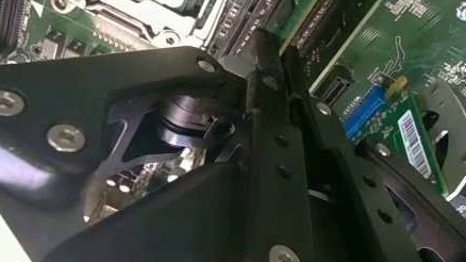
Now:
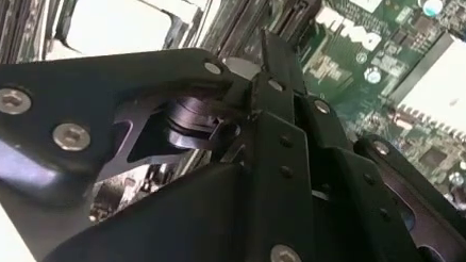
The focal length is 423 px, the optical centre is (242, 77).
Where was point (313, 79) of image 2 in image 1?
[389, 16]
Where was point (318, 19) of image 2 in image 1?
out of view
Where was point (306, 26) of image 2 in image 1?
out of view
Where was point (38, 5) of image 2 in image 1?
out of view
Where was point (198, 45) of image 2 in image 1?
out of view
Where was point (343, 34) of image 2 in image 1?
out of view
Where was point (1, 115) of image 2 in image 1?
on the gripper
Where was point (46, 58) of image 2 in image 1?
out of view
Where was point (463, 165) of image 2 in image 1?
out of view
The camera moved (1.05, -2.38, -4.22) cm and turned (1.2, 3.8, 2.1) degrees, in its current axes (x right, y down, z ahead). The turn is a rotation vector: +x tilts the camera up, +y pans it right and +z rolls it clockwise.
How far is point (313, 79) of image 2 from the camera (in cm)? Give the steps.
Same point in image 1: (389, 16)
Lens distortion: small
With the camera's turn undone = (389, 16) rotated by (-1.2, -3.8, -2.1) degrees = (356, 21)
Disparity in y = 21 - 79 = -58 px
Pixels from centre = 21 - 77 = -56 px
Depth = (focal length * move down - pixels from centre * move ahead) / disparity = (423 * (-2.38) - (-56) * (-4.22)) / (-58) = (-1006.74 - 236.32) / (-58) = -1243.06 / (-58) = 21.4 cm
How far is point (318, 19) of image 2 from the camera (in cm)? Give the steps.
Same point in image 1: out of view, so can't triangulate
Depth by eye: about 17.6 cm
